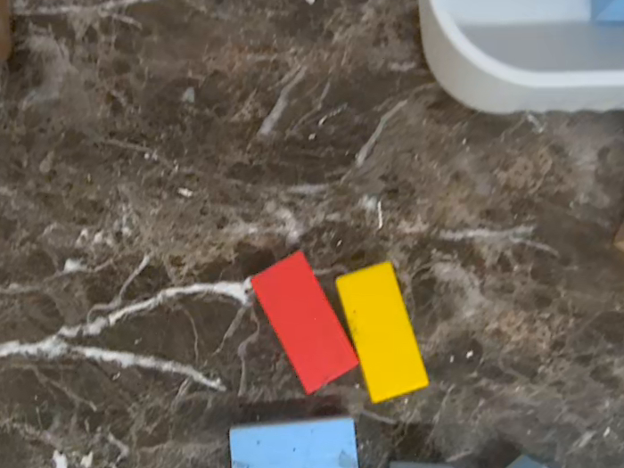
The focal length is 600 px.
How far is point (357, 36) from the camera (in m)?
0.324
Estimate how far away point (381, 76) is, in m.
0.320
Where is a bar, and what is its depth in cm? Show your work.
Pixel: (294, 455)
Endpoints: (231, 461), (355, 450)
Apparent span = sqrt((355 - 231)^2 + (461 - 450)^2) = 124 px
Real span: about 5.9 cm
Distance from the camera = focal length * real span / apparent span = 600 * 5.9 / 124 = 28.5 cm
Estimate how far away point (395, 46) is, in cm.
32.2
